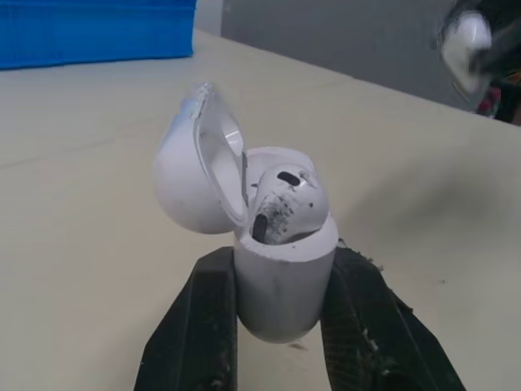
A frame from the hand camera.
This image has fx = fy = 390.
In cm, what is the displacement from the camera's optical center to the lid? Use the axes x right, y down, z forward.
-0.8, -1.2, 6.7
Using the camera axes x right, y down, z forward, what are the x, y, z coordinates of the earbud in cm?
0.8, -0.3, 7.1
